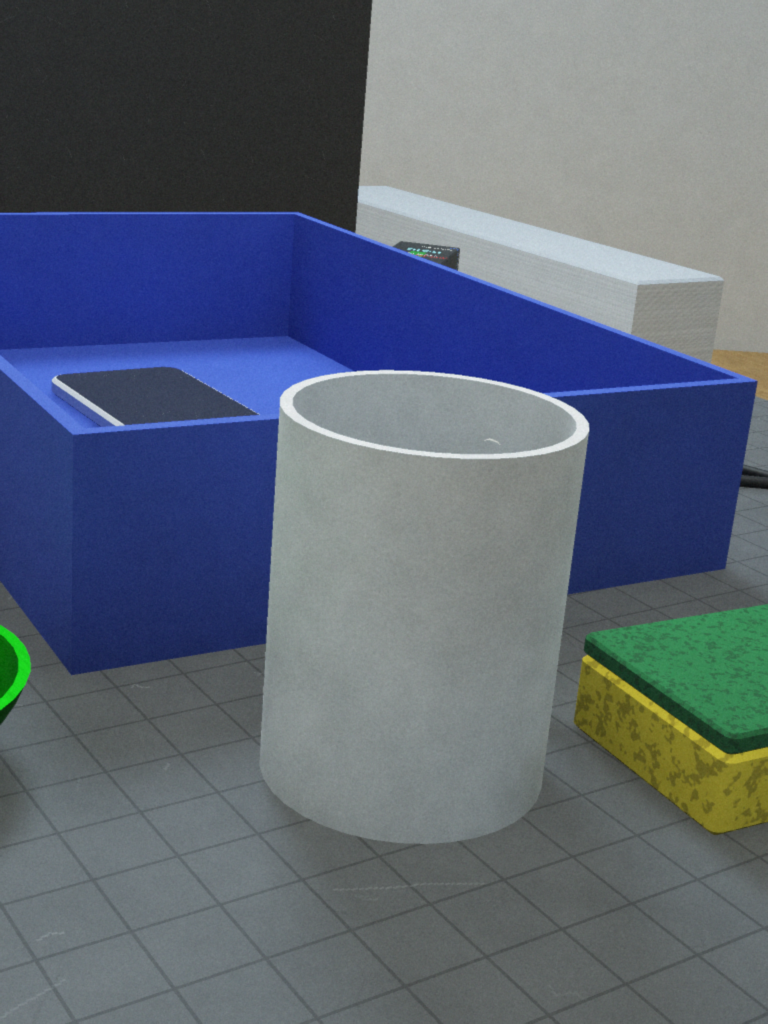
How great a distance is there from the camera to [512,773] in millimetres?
363

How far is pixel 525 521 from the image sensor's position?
0.336m

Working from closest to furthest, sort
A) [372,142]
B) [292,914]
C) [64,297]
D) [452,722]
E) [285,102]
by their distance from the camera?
1. [292,914]
2. [452,722]
3. [64,297]
4. [285,102]
5. [372,142]

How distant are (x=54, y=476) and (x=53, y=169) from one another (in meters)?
0.649

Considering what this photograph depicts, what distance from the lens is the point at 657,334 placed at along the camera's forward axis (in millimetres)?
1769

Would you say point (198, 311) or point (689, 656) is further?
point (198, 311)

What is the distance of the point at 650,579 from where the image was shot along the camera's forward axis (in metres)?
0.537

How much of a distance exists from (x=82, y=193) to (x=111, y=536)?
2.194 ft

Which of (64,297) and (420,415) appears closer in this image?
(420,415)

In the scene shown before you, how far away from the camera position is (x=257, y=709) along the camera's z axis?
41.7cm

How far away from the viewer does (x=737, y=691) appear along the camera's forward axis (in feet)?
1.261

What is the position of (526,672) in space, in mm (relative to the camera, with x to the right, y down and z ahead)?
(35, 40, 354)

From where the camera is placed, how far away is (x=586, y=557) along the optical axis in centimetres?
51.7

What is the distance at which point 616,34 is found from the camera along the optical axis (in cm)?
385.3

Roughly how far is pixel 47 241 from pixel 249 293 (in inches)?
4.86

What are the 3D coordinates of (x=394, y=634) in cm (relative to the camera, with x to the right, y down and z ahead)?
(0.2, 2.9, 33.9)

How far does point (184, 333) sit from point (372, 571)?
51.1 centimetres
